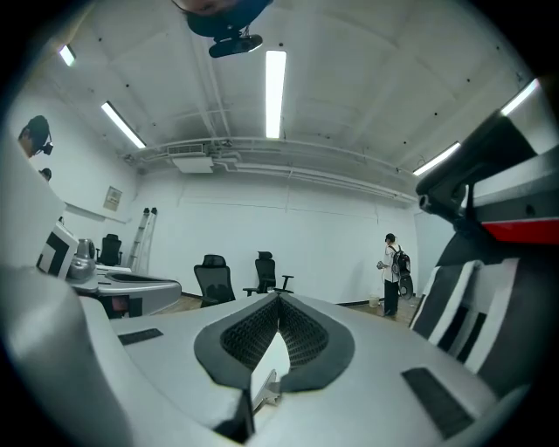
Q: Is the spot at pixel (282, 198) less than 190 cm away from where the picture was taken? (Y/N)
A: N.
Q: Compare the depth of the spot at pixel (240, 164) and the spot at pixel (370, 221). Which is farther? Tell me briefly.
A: the spot at pixel (370, 221)
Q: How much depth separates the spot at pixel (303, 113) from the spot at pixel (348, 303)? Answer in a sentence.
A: Depth difference is 49 cm.
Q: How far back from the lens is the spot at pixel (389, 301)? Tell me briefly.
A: 190 cm, roughly.
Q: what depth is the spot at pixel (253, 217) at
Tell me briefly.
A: Somewhere near 270 cm.
